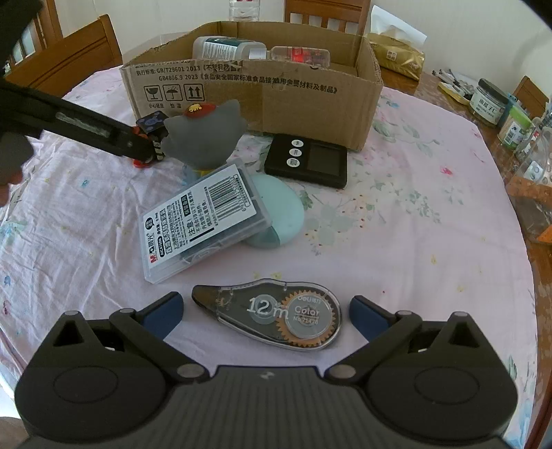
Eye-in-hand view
In this picture, the black digital scale seen at (296, 158) is positioned, with respect to the grey plush toy, to the right.
Carrying the grey plush toy to the cardboard box seen at (328, 105) means a horizontal move to the right in the frame.
